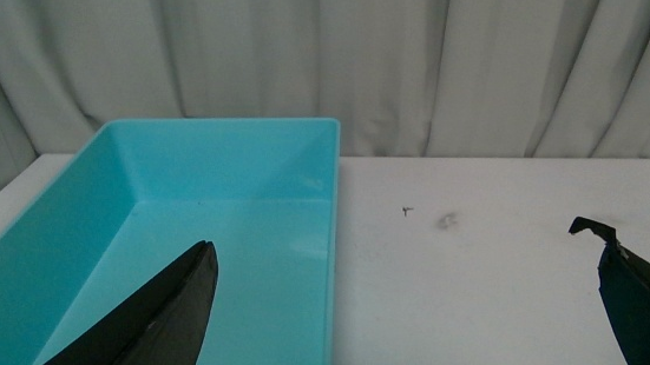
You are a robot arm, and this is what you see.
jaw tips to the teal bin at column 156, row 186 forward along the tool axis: 13 inches
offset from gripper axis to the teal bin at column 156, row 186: 9 inches left, 8 inches down
